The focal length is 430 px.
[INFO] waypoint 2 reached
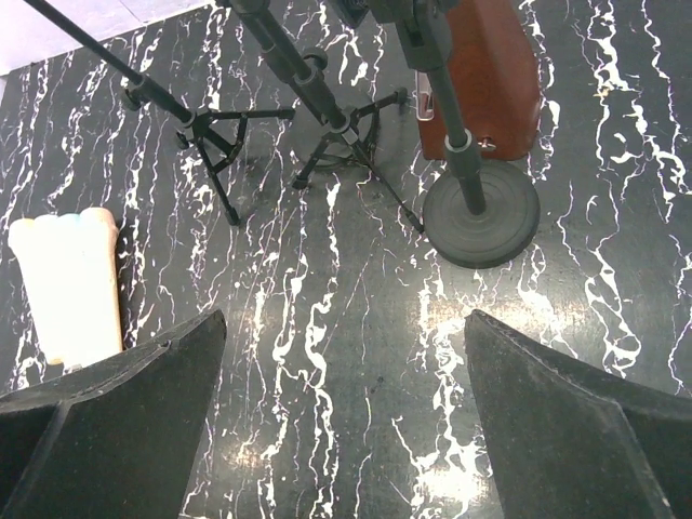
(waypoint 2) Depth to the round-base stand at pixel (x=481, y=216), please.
Roughly 40.0 cm.
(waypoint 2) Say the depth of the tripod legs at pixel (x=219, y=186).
Roughly 50.0 cm.
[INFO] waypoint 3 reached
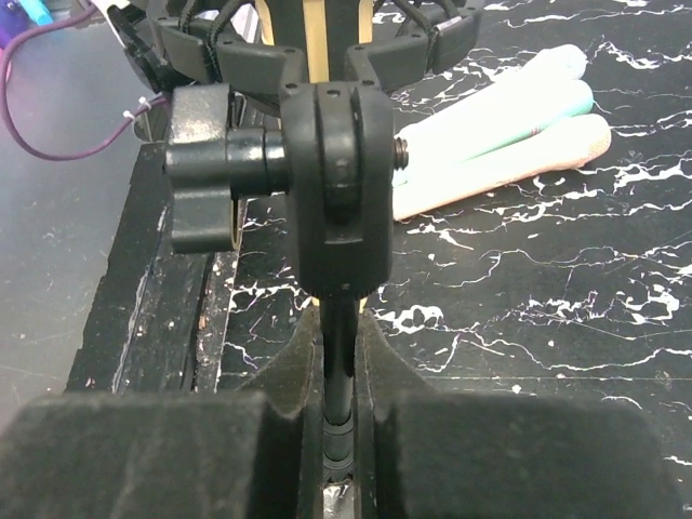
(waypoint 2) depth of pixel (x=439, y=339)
Roughly 40.4 cm.
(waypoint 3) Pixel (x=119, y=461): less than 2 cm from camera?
No.
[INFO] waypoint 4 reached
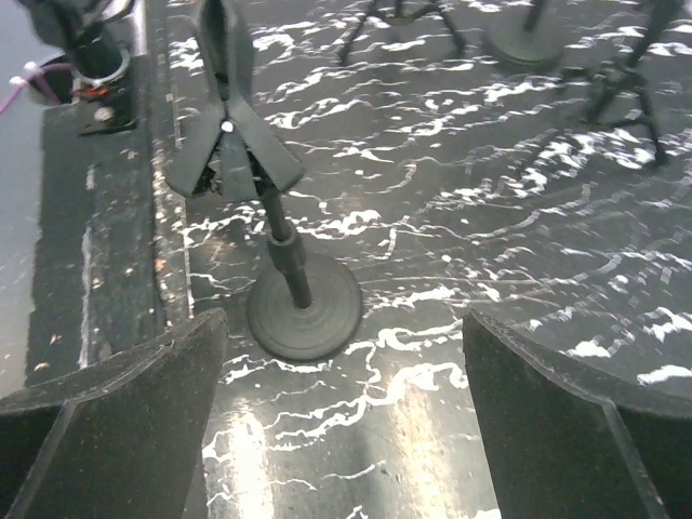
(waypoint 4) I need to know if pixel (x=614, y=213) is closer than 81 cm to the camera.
Yes.
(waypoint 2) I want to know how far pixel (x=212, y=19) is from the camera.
Roughly 63.9 cm.
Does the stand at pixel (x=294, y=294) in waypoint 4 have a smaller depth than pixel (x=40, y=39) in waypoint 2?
Yes.
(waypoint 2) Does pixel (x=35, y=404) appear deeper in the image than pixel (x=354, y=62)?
No.
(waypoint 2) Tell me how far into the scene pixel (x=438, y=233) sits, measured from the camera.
Roughly 41.2 cm.
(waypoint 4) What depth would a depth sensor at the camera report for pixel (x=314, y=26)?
Roughly 57.4 cm.
